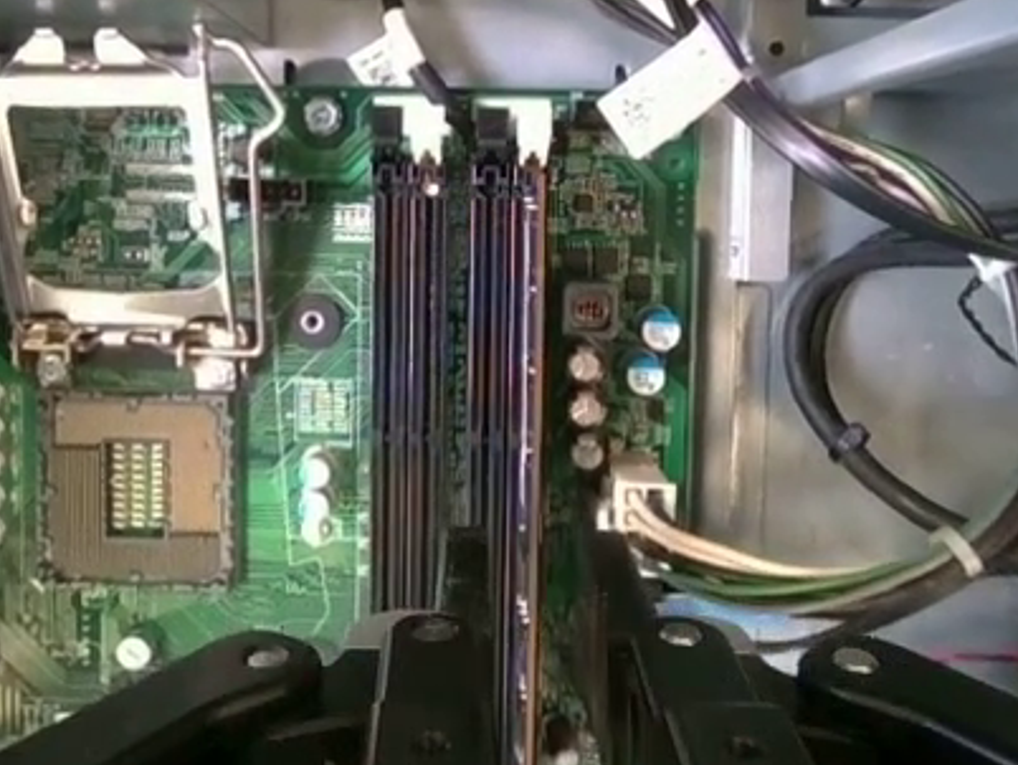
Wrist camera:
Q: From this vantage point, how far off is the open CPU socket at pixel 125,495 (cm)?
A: That's 21.6 cm.
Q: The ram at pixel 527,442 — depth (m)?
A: Looks like 0.201 m.
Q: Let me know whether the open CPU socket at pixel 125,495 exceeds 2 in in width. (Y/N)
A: N
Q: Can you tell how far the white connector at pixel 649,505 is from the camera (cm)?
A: I'd say 19.2 cm.
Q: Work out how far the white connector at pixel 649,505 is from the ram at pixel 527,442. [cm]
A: About 2.7 cm apart.
